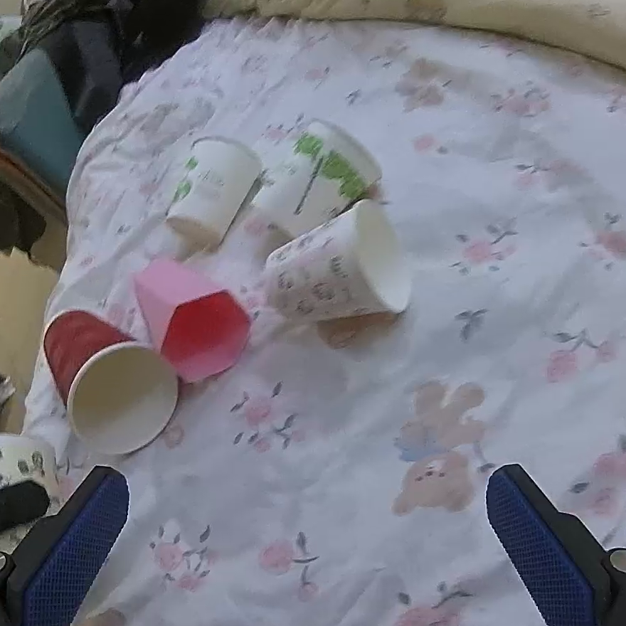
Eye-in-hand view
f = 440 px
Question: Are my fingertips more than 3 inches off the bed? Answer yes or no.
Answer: yes

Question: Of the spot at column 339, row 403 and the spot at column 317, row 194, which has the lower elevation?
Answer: The spot at column 339, row 403 is lower.

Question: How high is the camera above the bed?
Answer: It's 9.1 inches up.

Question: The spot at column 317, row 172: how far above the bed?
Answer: It's 2.3 inches up.

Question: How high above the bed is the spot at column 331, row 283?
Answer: It's 2.0 inches up.

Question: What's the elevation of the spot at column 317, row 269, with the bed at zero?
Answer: Its height is 2.2 inches.

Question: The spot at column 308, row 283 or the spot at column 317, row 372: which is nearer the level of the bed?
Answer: It's the spot at column 317, row 372.

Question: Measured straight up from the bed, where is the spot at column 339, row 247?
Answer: It's 2.6 inches up.

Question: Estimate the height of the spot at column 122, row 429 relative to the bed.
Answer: It's 0.9 inches up.

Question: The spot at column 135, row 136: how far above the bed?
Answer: It's 1.9 inches up.

